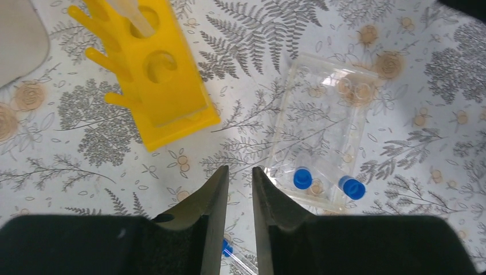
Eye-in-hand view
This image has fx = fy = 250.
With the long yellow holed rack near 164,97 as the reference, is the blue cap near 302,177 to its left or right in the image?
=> Right.
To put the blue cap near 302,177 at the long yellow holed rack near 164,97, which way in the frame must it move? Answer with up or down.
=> Up.
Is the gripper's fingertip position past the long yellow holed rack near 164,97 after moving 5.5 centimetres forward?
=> Yes.
